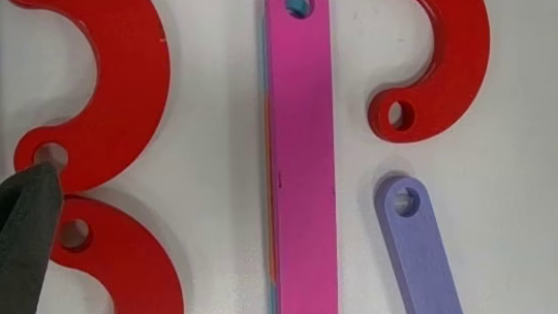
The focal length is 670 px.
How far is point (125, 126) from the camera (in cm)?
18.9
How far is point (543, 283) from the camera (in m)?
0.256
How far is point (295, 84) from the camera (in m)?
0.205
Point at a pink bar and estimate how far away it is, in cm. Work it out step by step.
Pixel: (299, 38)
Opposite edges: (269, 183), (333, 181)
Span in pixels = √((333 - 269)² + (183 - 181)²) = 64 px
Real span ≈ 2.1 cm
Distance from the camera = focal length · real span / span in pixels = 670 · 2.1 / 64 = 22.0 cm
